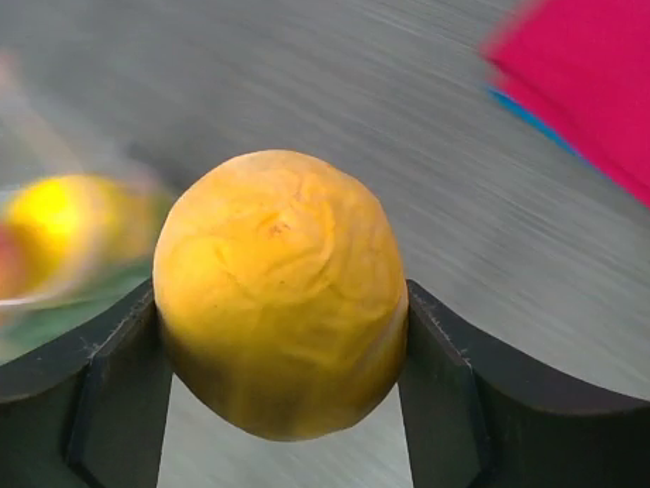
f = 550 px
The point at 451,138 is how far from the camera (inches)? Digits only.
18.2
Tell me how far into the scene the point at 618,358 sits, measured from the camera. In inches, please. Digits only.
15.8
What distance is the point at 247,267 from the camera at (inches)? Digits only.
4.1
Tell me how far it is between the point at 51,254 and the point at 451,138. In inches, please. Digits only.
12.5
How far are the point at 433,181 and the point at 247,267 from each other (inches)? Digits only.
14.8
